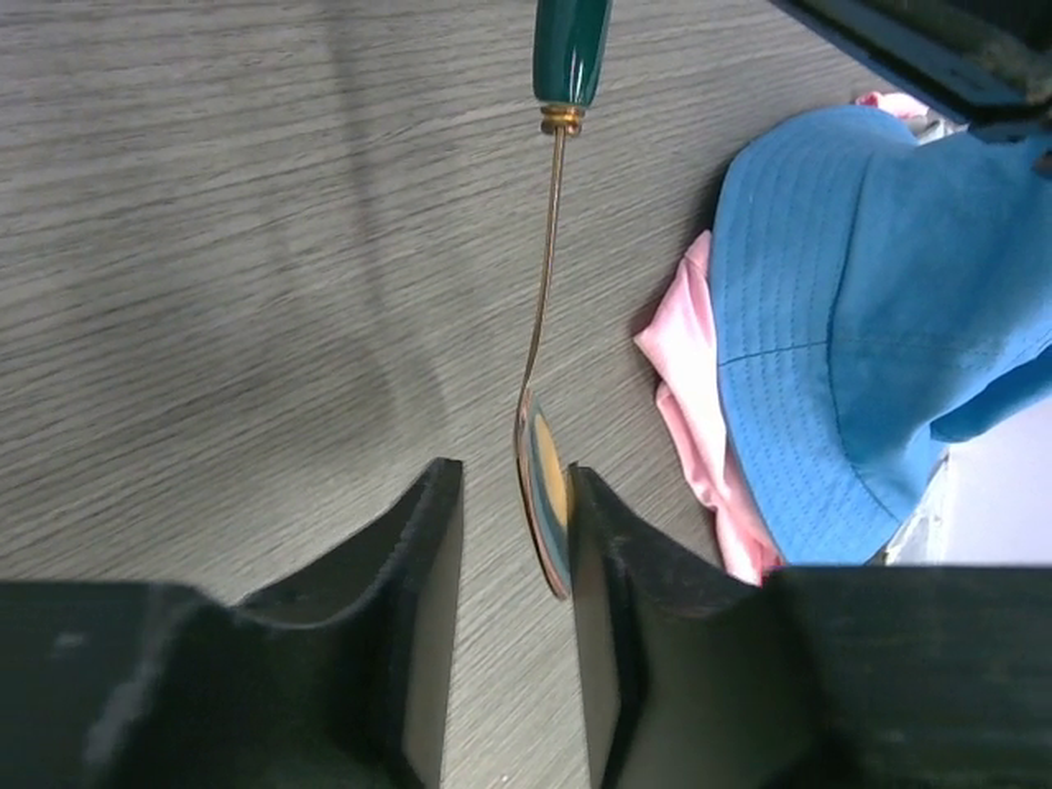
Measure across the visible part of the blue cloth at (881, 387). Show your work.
Actual size ≈ 21.3 cm
Opposite edges: (881, 112), (881, 546)
Size in the image = 546 - 112 = 434 px
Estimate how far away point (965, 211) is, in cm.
22.9
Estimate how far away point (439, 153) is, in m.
0.173
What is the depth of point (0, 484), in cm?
11.8
